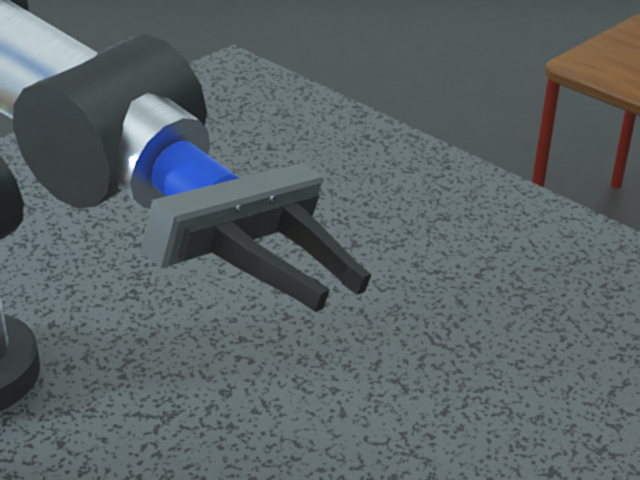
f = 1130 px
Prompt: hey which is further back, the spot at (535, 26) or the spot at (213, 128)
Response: spot at (535, 26)

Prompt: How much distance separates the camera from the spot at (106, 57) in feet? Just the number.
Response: 2.8

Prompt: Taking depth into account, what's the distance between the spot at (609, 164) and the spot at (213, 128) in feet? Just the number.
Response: 5.4

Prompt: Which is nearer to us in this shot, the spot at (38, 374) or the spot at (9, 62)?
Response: spot at (9, 62)

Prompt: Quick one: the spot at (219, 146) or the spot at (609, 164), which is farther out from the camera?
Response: spot at (609, 164)

